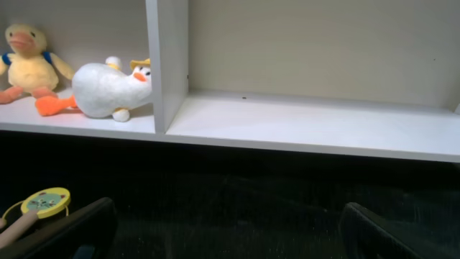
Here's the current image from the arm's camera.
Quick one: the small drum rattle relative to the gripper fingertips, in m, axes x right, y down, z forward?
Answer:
(-0.225, 0.058, 0.186)
